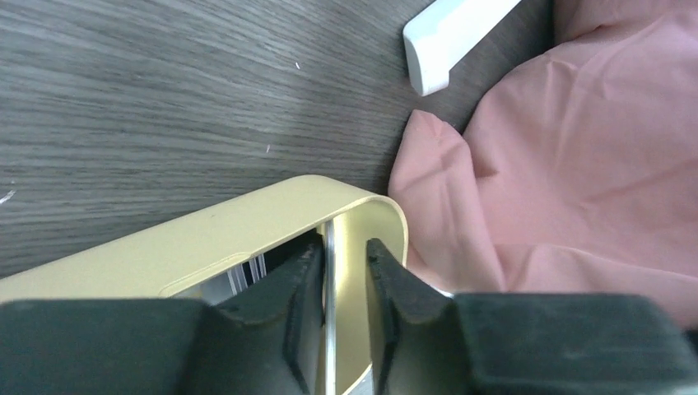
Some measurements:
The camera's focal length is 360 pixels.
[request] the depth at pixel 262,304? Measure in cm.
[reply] 7.6cm
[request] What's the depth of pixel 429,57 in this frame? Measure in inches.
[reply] 6.7in
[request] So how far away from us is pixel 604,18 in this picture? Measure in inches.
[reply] 10.2in
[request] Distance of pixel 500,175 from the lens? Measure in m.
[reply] 0.227m
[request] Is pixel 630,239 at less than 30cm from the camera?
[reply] yes
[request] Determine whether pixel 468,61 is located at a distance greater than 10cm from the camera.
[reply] yes
